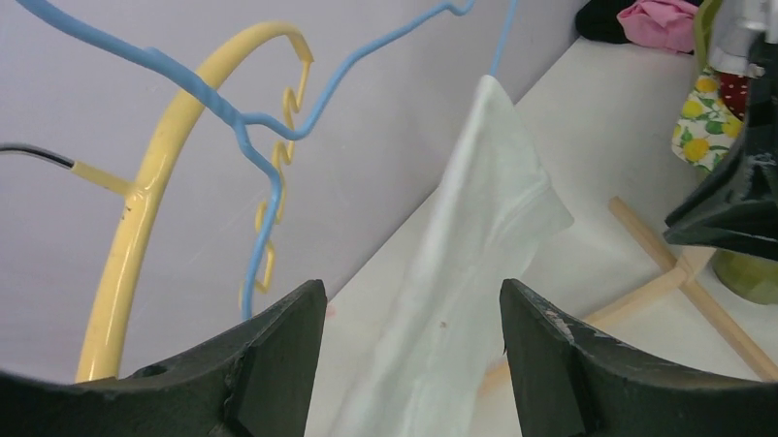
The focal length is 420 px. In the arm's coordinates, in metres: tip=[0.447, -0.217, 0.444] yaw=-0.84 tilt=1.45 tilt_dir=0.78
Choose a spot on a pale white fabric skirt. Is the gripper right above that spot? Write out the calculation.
Pale white fabric skirt: pixel (467, 263)
Where the gripper would land: (542, 429)
Gap right in the picture ~ -0.009 m
Gap up in the picture ~ 0.072 m
Picture right, in the arm's axes = (cos(yaw), sin(yaw)) = (cos(-0.84), sin(-0.84)) = (0.667, -0.745)
Picture up, in the arm's axes = (-sin(yaw), cos(yaw)) = (0.745, 0.667)
Move = gap right * picture right + gap up * picture up = -0.009 * (0.667, -0.745) + 0.072 * (0.745, 0.667) = (0.048, 0.055) m
Goal = tip + move = (0.447, -0.217) + (0.048, 0.055) = (0.495, -0.162) m
Length of the move = sqrt(0.048**2 + 0.055**2) = 0.073 m
Lined up (within 0.02 m)? 0.073 >= 0.02, so no
